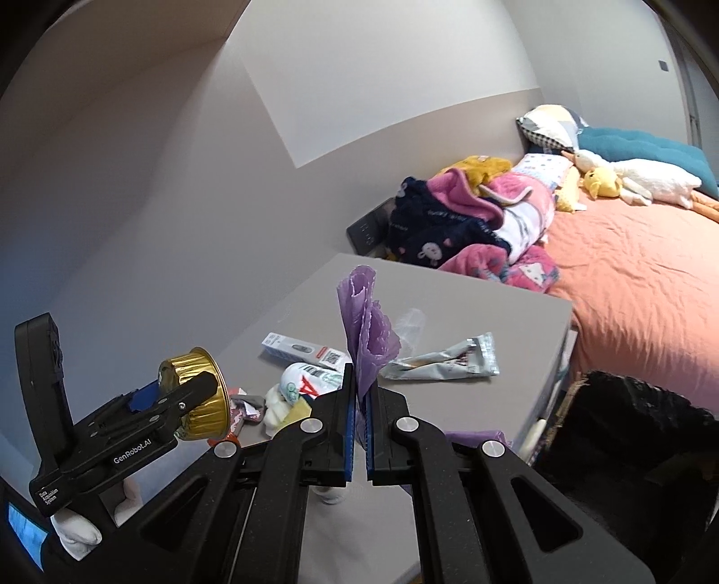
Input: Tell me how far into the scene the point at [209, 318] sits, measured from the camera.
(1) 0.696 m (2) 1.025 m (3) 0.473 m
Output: (3) 0.473 m
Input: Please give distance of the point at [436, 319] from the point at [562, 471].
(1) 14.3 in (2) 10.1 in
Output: (1) 14.3 in
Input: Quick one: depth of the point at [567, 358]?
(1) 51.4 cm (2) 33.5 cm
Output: (1) 51.4 cm
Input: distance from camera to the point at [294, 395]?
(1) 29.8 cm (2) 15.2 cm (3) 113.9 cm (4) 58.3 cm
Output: (1) 29.8 cm
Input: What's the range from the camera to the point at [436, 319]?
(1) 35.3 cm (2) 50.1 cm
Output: (1) 35.3 cm
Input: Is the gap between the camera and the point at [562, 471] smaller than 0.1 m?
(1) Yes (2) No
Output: (2) No
